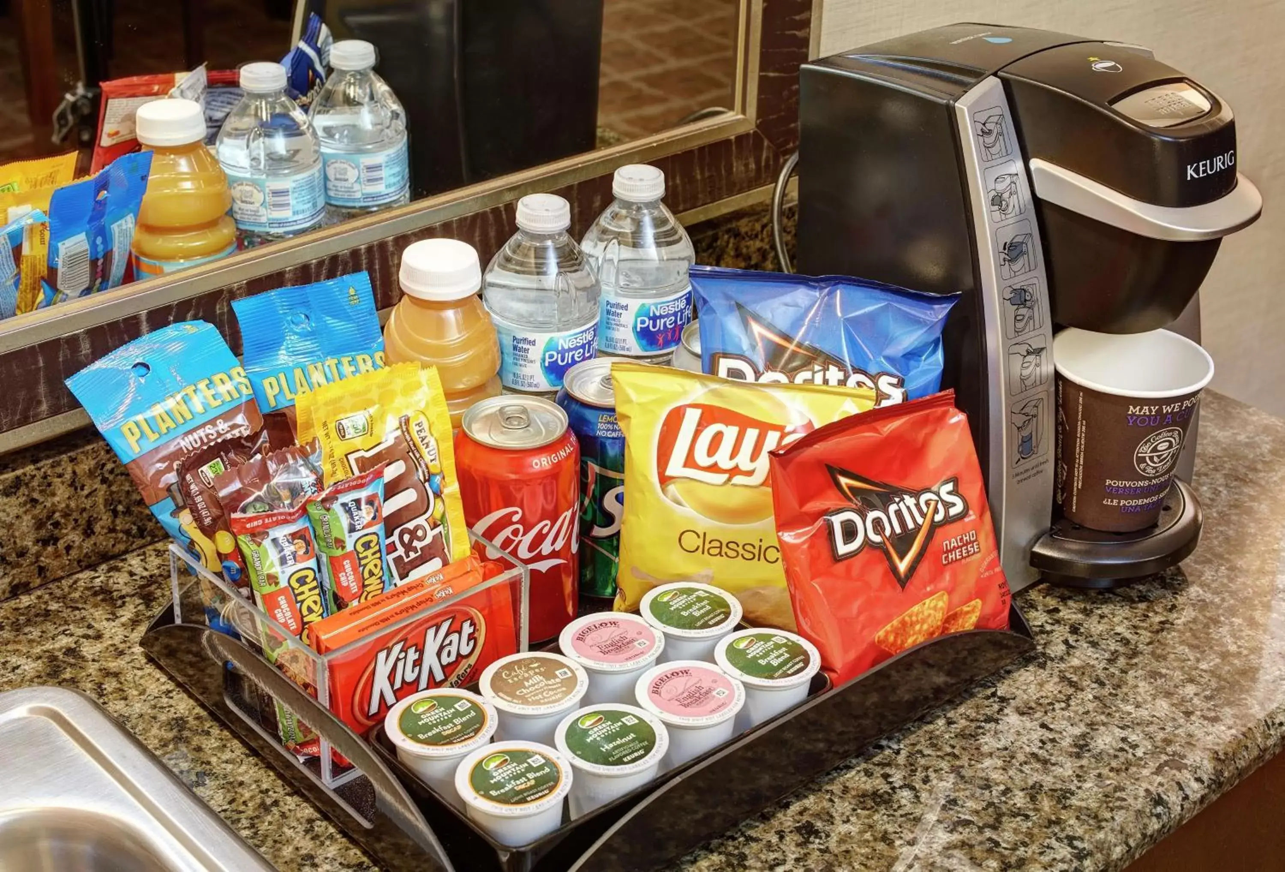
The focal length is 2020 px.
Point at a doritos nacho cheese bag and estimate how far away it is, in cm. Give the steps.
Location: (887, 533)
Edges: (884, 659), (889, 407)
Size in the image = √((889 - 884)² + (659 - 407)²) = 252 px
True size ≈ 12.4 cm
Distance = focal length × true size / size in the image = 2020 × 12.4 / 252 = 99.4 cm
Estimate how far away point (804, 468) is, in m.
0.977
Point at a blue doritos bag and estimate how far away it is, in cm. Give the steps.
Location: (820, 330)
Edges: (699, 315), (941, 348)
Size in the image = √((941 - 699)² + (348 - 315)²) = 244 px
True size ≈ 12.8 cm
Distance = focal length × true size / size in the image = 2020 × 12.8 / 244 = 106.0 cm
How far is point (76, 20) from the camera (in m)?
1.062
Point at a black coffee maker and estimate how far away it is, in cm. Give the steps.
Location: (1026, 233)
Edges: (952, 25), (1137, 575)
Size in the image = √((1137 - 952)² + (575 - 25)²) = 580 px
True size ≈ 30.1 cm
Distance = focal length × true size / size in the image = 2020 × 30.1 / 580 = 104.8 cm
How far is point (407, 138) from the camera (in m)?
1.202
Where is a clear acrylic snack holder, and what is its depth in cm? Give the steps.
Location: (306, 661)
Edges: (211, 654), (527, 631)
Size in the image = √((527 - 211)² + (654 - 631)²) = 317 px
True size ≈ 15.2 cm
Distance = focal length × true size / size in the image = 2020 × 15.2 / 317 = 96.9 cm
